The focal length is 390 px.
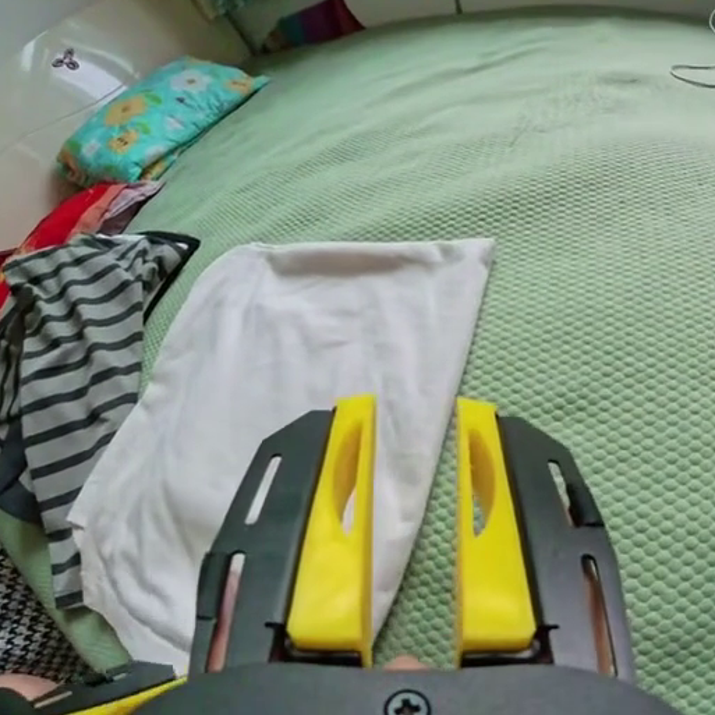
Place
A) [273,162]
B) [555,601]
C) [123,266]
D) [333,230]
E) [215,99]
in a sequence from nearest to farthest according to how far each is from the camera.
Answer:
[555,601], [333,230], [123,266], [273,162], [215,99]

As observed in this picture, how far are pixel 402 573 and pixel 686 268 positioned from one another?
25.9cm

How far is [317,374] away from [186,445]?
11.3 cm

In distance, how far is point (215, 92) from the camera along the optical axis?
2.977 ft

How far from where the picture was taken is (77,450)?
0.341 m

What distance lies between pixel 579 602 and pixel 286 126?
77.4 cm

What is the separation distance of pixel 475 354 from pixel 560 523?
16.5cm

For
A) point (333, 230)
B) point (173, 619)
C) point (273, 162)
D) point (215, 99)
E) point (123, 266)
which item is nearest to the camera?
point (173, 619)

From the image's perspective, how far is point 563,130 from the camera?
0.340 meters

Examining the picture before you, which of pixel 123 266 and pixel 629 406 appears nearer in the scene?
pixel 629 406

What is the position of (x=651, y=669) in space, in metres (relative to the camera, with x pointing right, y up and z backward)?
(0.123, -0.132, -0.098)

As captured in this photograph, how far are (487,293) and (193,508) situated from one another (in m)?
0.244

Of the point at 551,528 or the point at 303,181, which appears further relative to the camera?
the point at 303,181

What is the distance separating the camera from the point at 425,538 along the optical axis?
0.180m

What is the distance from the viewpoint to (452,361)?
8.77 inches

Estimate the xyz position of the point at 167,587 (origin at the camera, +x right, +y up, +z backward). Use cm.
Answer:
(-13.3, -14.6, -21.7)

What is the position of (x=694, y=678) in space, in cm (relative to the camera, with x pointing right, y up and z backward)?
(14.2, -13.6, -8.6)

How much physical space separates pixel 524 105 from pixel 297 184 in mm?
297

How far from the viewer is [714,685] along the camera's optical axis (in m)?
0.078

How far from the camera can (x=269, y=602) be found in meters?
0.060

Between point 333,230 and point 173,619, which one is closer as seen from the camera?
point 173,619

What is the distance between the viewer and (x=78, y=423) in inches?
13.87

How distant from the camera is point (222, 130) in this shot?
33.68 inches
